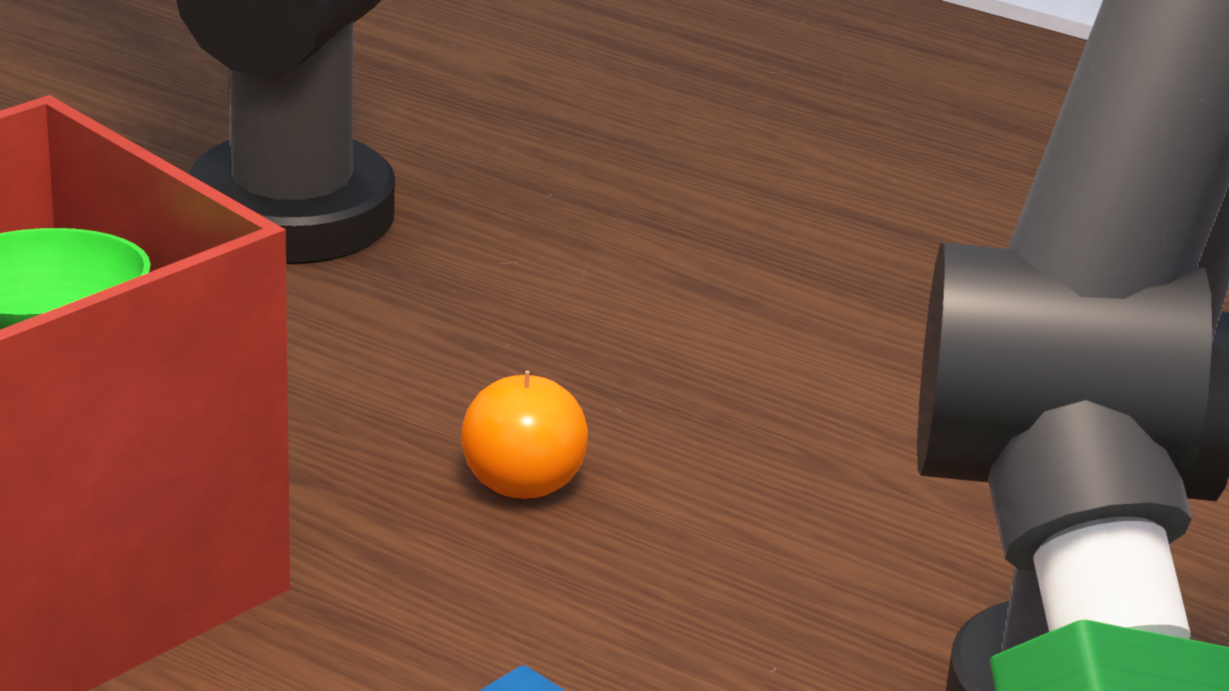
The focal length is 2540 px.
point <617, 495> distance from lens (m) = 1.5
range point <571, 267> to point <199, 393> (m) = 0.5
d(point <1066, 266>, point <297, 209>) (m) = 0.8
